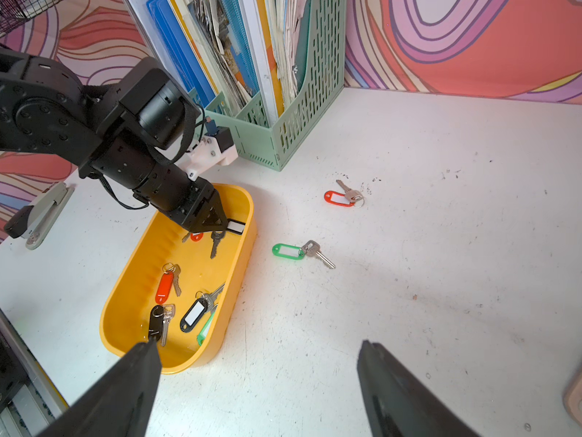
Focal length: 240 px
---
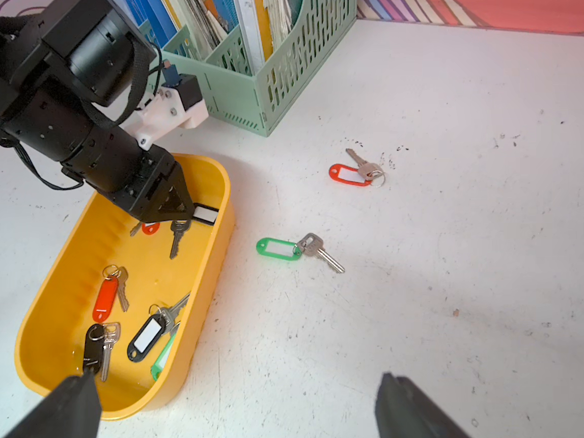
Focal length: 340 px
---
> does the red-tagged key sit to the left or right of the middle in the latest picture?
left
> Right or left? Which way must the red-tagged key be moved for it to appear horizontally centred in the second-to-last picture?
right
